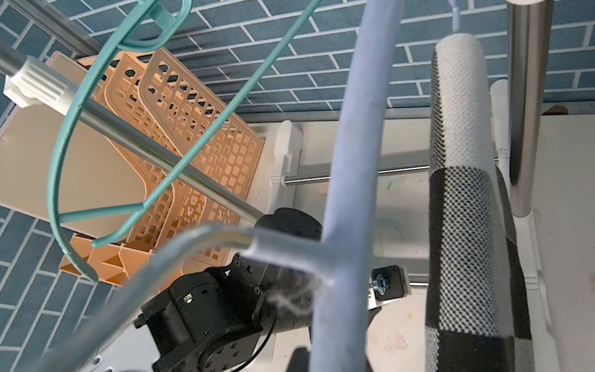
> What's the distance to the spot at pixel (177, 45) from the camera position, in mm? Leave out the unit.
654
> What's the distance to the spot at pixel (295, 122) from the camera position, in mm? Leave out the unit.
709
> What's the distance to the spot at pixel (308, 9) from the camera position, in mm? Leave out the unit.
372
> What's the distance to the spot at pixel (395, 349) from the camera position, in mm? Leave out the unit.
475
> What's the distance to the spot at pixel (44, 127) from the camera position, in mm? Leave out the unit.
586
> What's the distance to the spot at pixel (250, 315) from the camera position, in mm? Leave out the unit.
291
